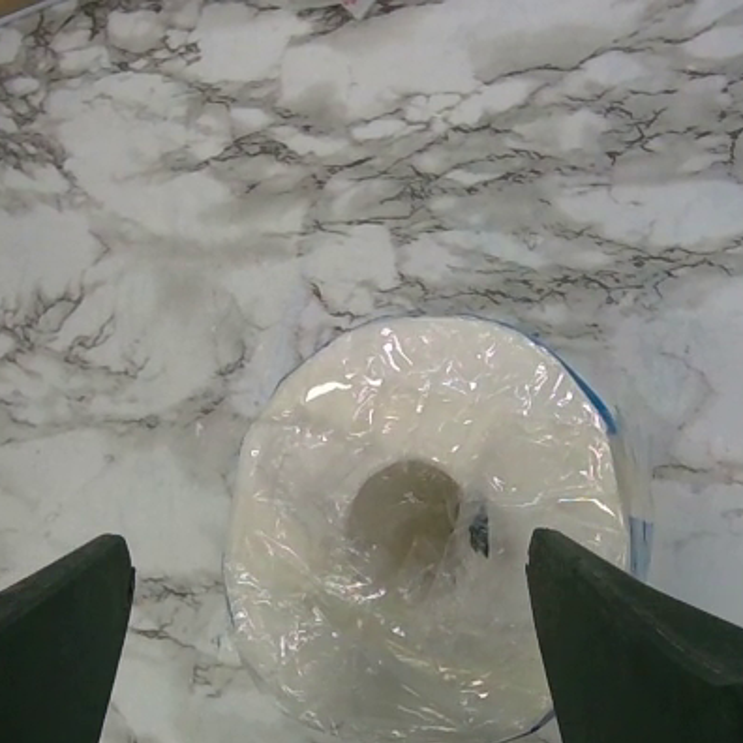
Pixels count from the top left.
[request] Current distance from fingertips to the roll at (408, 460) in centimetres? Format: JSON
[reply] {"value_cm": 4.4}
